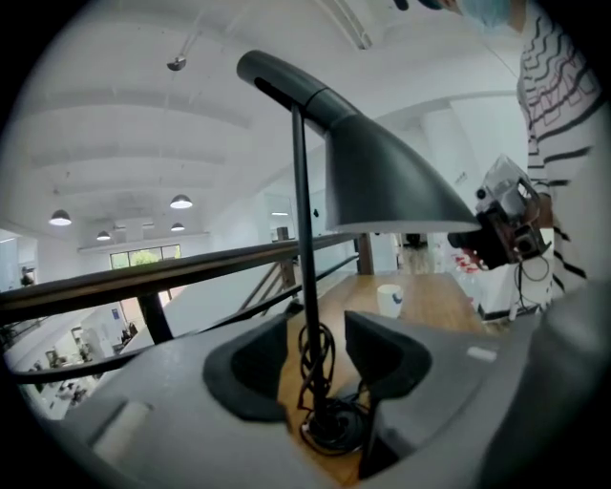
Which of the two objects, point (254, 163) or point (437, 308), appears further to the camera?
point (254, 163)

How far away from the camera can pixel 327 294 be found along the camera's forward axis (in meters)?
0.856

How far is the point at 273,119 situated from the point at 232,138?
1425mm

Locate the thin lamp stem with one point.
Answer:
[303, 239]

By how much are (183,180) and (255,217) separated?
10.027 ft

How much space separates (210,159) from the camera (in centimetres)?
344.1

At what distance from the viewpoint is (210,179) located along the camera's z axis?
4256 mm

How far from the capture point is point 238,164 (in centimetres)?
361.3

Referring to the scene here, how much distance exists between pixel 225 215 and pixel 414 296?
5607 mm

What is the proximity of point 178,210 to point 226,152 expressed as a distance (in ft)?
11.903

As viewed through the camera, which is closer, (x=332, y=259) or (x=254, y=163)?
(x=254, y=163)

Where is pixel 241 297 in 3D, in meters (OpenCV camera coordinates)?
(-1.027, 0.792, 1.930)

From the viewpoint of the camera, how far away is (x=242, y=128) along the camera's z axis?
2.911 m

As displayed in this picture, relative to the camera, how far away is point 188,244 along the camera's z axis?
18.906 feet

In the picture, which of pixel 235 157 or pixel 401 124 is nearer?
pixel 401 124

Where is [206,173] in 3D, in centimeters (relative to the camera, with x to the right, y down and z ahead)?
(-347.7, -236.1, 391.9)

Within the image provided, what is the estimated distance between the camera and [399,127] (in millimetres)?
2656

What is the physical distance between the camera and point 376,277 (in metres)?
0.980
